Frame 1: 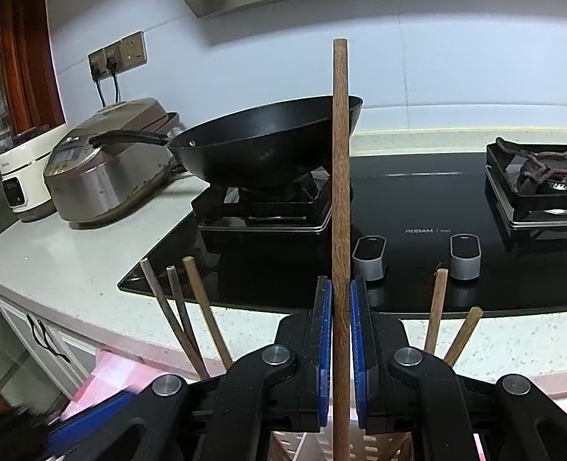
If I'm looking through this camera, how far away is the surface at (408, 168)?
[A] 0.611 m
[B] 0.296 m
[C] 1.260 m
[A] 0.611 m
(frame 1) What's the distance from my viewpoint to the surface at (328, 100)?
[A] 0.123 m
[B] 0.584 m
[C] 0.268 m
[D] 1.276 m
[B] 0.584 m
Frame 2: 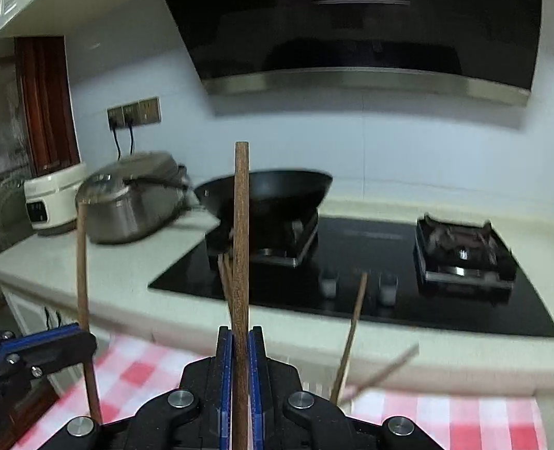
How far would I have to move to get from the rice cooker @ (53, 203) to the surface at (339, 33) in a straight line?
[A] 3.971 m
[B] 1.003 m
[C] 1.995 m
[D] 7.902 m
[B] 1.003 m
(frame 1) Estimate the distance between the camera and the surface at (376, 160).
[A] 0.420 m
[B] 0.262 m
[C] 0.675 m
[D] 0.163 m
[C] 0.675 m
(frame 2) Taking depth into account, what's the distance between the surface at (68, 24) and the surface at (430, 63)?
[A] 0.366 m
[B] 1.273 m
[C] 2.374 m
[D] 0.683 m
[B] 1.273 m
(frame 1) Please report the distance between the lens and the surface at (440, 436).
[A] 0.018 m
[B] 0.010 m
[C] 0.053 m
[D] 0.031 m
[C] 0.053 m
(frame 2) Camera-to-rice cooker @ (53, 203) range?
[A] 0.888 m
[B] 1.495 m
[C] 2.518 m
[A] 0.888 m
